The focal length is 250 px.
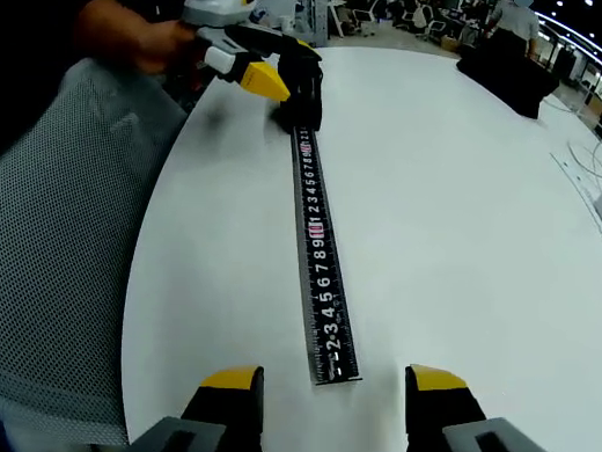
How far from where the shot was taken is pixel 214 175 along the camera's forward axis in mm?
239

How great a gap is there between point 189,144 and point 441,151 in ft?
0.995

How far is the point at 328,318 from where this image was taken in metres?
0.137

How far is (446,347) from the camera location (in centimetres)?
12.5

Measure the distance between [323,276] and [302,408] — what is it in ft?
0.278

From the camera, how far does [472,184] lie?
20.1cm

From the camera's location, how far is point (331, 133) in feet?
0.848

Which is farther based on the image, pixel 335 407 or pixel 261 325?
pixel 261 325

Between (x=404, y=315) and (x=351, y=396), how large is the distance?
6.3cm

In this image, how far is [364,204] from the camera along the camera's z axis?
0.197 meters

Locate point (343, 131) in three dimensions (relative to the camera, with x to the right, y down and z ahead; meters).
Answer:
(0.045, -0.107, 0.260)

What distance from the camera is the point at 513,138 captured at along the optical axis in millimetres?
252

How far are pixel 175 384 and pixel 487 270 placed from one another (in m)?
0.249

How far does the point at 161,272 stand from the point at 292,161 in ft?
0.515

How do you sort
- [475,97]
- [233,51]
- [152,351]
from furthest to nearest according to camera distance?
1. [475,97]
2. [233,51]
3. [152,351]

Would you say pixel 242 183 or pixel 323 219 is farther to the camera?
pixel 242 183

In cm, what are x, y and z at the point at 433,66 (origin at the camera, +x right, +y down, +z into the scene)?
(28.3, -37.5, 41.5)

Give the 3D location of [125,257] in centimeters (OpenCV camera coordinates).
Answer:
(-18.9, 2.7, 21.4)

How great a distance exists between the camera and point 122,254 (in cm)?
21.1

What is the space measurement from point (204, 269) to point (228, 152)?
14.1cm

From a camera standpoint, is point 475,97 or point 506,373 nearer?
point 506,373

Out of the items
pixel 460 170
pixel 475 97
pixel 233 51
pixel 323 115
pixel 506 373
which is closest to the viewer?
pixel 506 373

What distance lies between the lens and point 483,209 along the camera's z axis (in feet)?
0.603
